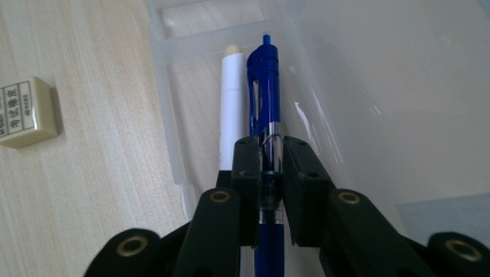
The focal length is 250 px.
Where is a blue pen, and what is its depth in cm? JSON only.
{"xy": [262, 61], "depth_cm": 10.3}
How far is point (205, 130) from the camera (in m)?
0.138
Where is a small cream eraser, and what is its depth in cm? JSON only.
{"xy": [28, 124], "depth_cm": 12.3}
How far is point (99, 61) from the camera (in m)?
0.148
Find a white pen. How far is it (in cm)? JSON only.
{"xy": [234, 130], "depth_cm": 10.7}
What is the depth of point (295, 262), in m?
0.109
